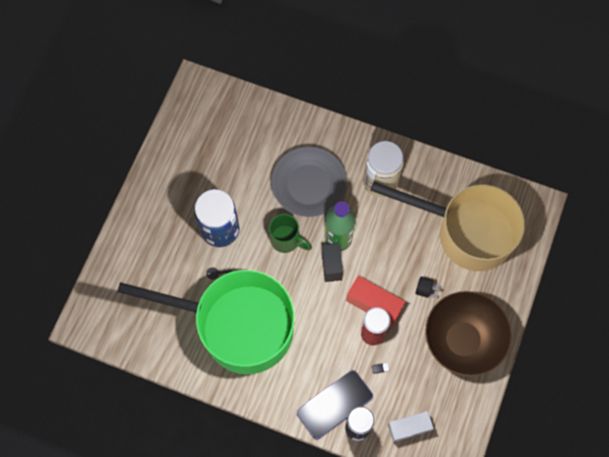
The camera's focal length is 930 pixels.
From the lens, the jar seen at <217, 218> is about one hundred ninety-two centimetres away.
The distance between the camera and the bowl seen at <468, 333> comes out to one hundred ninety-nine centimetres.
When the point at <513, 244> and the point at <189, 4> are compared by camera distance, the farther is the point at <189, 4>.
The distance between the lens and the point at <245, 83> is two hundred eighteen centimetres.
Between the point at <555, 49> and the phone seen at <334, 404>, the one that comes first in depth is the phone seen at <334, 404>.
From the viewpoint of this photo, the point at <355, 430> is one hundred seventy-nine centimetres away.
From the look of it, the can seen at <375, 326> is one hundred eighty-six centimetres from the camera.
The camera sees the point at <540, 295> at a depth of two hundred eighty-one centimetres.
